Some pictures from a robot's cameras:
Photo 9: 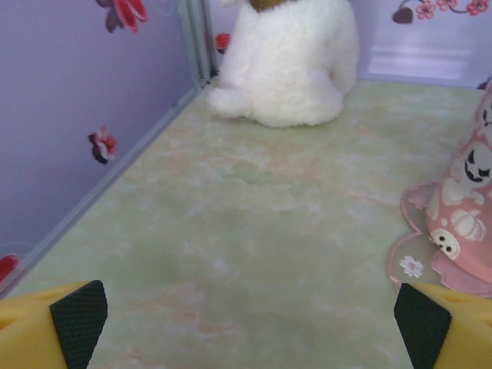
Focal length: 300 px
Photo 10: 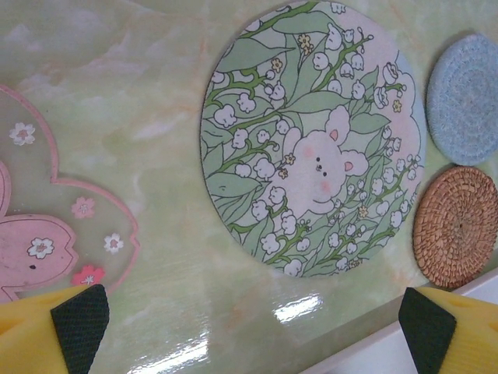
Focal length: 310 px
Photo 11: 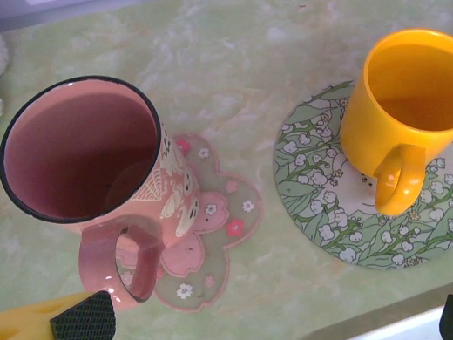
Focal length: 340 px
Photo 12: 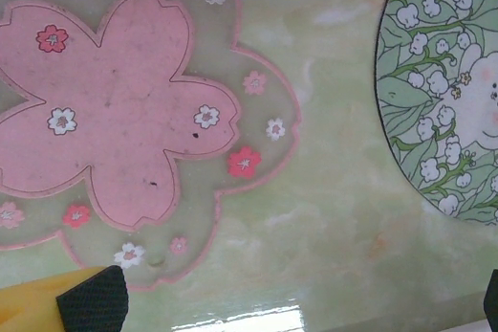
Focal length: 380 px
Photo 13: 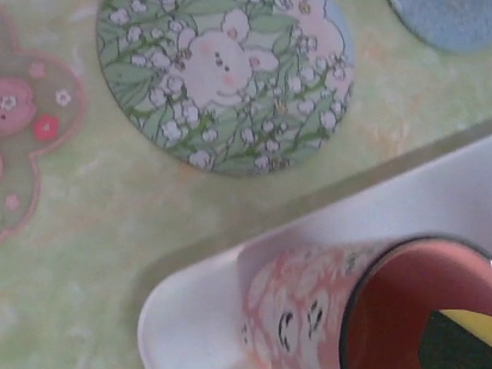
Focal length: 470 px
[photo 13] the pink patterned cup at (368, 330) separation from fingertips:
22.2 cm.
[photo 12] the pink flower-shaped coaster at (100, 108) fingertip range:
11.0 cm.
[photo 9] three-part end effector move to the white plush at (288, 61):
3.3 cm to the right, 3.6 cm up, 22.4 cm forward.
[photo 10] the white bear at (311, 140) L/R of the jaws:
Right.
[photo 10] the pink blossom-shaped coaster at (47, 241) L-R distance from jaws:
9.9 cm to the left.
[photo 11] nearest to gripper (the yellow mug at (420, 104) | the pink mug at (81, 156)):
The pink mug.
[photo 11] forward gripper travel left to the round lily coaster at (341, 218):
17.0 cm.
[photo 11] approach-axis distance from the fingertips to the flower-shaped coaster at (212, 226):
16.3 cm.
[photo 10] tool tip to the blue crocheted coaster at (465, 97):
25.4 cm.
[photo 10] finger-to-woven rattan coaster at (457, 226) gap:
24.5 cm.
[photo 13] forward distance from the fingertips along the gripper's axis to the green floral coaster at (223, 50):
24.2 cm.
